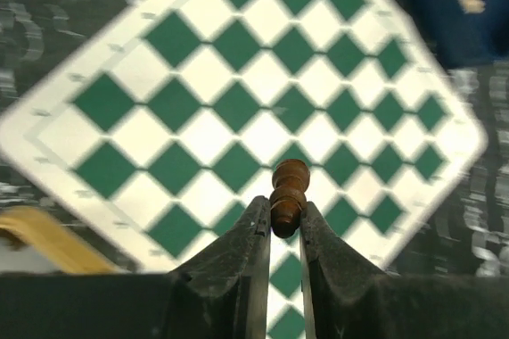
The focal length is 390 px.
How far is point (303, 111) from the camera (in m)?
0.355
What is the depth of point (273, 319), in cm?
36.3
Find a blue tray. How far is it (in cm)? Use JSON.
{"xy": [477, 37], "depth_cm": 35.1}
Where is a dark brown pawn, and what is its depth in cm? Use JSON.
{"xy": [291, 178], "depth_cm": 16.1}
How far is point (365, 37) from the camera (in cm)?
37.1
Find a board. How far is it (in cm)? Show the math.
Position in the image: (265, 64)
Endpoints: (122, 249), (402, 13)
Size in the image = √((402 - 122)² + (249 - 13)²) = 366 px
Actual size ≈ 33.7 cm
Depth = focal length × actual size / size in the image = 390 × 33.7 / 366 = 35.9 cm
